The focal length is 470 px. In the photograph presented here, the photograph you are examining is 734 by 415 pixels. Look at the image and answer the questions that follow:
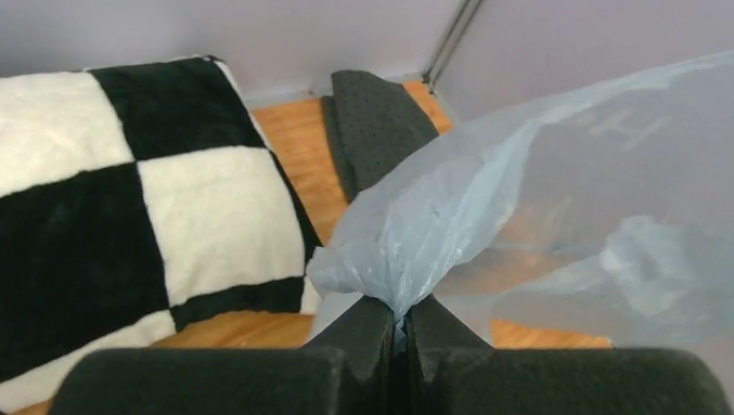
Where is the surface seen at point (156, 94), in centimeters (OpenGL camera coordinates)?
(-22.0, 11.8, -50.9)

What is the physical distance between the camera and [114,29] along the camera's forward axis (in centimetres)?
59.0

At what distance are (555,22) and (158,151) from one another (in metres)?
0.625

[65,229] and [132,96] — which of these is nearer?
[65,229]

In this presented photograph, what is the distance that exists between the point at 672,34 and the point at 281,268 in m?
0.595

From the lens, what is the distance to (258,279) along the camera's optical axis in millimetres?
514

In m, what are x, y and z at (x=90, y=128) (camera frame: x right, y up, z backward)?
(-0.254, 0.073, -0.450)

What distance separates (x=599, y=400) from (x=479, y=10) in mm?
926

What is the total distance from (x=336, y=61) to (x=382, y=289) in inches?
30.54

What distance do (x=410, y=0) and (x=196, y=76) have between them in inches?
16.10

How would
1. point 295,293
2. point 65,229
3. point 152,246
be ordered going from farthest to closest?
point 295,293, point 152,246, point 65,229

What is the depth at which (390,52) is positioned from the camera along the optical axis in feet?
2.906

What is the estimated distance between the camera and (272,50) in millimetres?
739

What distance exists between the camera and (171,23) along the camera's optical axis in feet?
2.031

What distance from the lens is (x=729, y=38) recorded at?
0.548m

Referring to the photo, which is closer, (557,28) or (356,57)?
(557,28)

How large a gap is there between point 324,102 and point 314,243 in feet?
1.146

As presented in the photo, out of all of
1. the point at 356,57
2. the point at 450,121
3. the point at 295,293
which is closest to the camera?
the point at 295,293

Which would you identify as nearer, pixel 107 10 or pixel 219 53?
pixel 107 10

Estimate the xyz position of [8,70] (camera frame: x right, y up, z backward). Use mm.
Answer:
(-414, 158, -572)

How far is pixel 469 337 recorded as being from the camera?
8.7 centimetres

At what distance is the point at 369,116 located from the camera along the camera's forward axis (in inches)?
31.39

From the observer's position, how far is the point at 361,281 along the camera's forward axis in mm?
114
